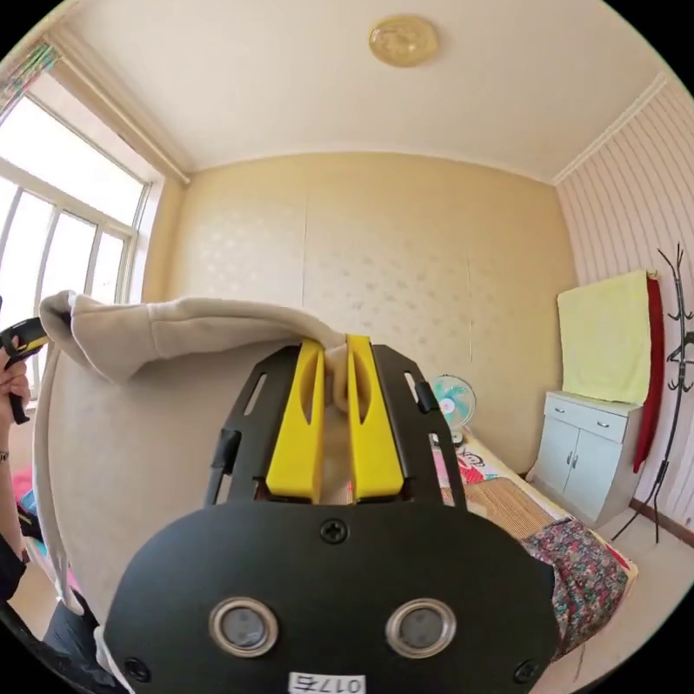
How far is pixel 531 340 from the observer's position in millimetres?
1793

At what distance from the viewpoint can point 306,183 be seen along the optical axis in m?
1.913

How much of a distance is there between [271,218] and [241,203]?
0.407 metres

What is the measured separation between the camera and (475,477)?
1.105 meters

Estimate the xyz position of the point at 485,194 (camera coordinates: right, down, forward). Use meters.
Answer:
(1.317, -1.410, 1.813)

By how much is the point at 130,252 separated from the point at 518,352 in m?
3.657

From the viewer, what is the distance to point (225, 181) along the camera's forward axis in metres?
1.968

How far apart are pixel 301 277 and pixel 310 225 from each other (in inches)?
18.63

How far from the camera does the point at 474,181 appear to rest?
181.9 centimetres

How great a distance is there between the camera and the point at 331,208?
1.897m

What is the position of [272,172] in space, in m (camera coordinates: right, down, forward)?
(-0.701, -1.686, 1.935)

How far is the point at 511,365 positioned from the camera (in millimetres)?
1804

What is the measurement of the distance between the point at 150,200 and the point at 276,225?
1477 millimetres

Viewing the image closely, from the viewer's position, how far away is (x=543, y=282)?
5.862 feet
